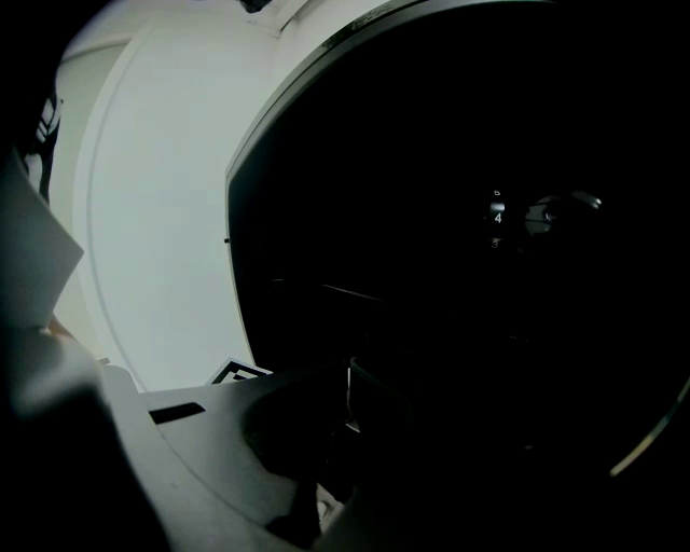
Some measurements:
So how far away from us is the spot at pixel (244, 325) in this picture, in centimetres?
Estimated at 22.5 cm.

